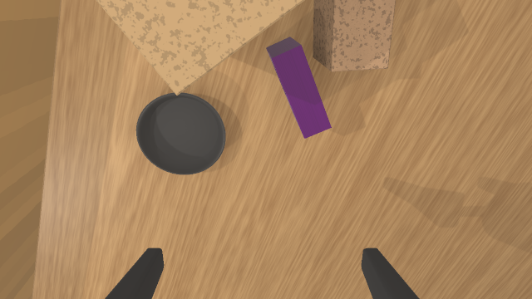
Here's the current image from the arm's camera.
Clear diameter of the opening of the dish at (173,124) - 81 millimetres
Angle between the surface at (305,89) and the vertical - 90°
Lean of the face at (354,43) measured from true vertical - 90°
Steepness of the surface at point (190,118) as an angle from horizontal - 0°
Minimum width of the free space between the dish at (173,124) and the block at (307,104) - 64 millimetres
